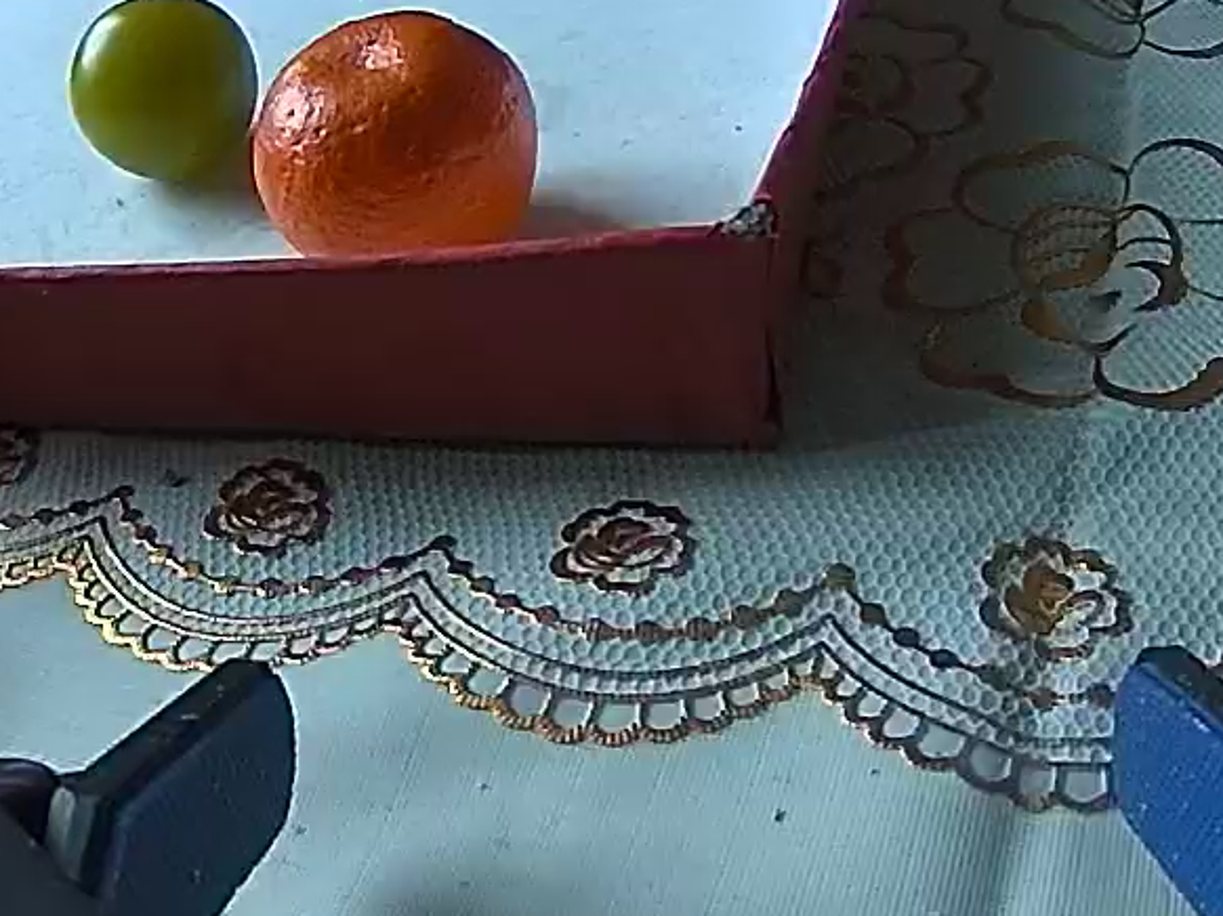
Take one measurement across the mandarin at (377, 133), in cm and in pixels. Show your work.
Real size: about 4.4 cm
Opposite edges: (250, 146), (534, 118)
Size in the image = sqrt((534 - 250)^2 + (146 - 118)^2) = 285 px
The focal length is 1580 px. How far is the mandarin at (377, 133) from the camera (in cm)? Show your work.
Distance from the camera = focal length * real size / size in the image = 1580 * 4.4 / 285 = 24.4 cm
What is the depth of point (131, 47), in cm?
26.8
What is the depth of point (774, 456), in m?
0.205
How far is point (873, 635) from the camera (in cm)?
17.9
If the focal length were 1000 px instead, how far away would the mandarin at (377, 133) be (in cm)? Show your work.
Distance from the camera = focal length * real size / size in the image = 1000 * 4.4 / 285 = 15.4 cm
